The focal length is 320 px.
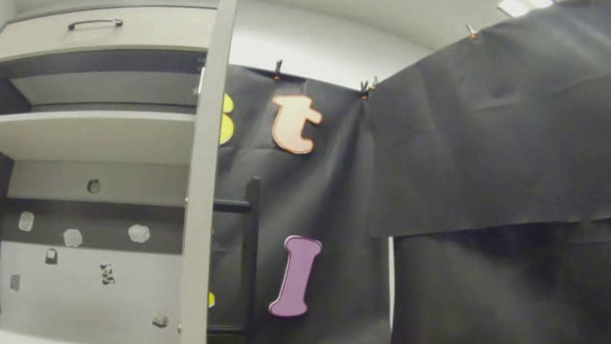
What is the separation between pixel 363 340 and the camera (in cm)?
105.3

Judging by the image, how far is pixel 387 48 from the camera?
1829mm

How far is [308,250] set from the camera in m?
1.08

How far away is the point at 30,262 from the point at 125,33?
604 millimetres

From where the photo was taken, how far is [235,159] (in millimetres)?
1071

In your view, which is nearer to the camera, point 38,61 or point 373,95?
point 38,61

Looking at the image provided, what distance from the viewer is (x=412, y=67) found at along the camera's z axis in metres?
1.05

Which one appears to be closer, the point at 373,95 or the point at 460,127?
the point at 460,127

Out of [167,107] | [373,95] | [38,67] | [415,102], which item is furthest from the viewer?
[373,95]

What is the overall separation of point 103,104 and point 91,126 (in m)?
0.28

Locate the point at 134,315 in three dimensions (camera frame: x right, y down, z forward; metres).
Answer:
(-0.379, 0.352, 0.552)

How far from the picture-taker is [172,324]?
22.82 inches

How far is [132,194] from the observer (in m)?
0.63

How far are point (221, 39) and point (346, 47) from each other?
1.65 m

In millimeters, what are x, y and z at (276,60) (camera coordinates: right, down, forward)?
(-103, -563, 1302)

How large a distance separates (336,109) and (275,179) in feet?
1.45

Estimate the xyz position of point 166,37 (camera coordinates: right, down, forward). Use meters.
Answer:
(-0.230, -0.295, 0.489)

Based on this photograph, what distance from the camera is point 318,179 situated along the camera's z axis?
1156 millimetres

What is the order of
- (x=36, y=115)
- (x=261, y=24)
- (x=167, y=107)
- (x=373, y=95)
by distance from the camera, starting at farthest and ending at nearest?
1. (x=261, y=24)
2. (x=373, y=95)
3. (x=167, y=107)
4. (x=36, y=115)

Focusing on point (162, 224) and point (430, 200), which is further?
point (430, 200)

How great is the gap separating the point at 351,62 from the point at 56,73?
1.48m

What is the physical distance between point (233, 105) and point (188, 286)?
1.04 m

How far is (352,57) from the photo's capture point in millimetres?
1683
